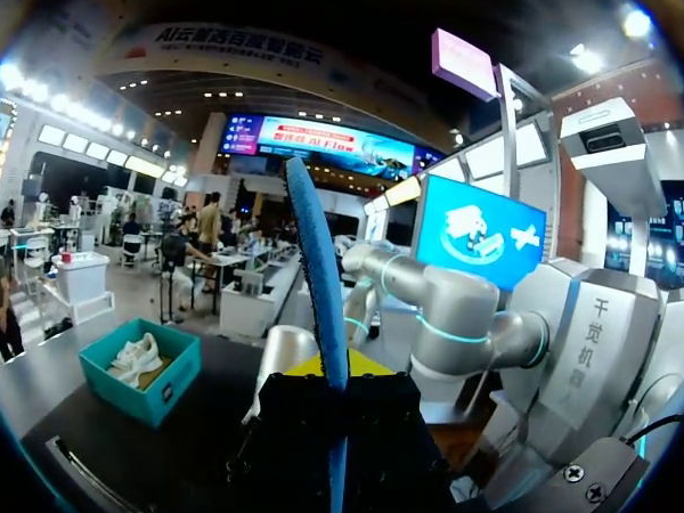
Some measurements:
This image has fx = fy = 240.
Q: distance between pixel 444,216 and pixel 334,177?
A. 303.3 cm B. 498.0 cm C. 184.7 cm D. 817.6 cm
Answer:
B.
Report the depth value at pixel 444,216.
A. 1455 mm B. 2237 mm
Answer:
A.
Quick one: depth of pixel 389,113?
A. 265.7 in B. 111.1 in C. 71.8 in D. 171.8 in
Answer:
D.
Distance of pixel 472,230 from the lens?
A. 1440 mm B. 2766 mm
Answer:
A.
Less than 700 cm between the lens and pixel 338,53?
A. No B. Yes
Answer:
B.
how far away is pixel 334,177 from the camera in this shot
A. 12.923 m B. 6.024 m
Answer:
B.
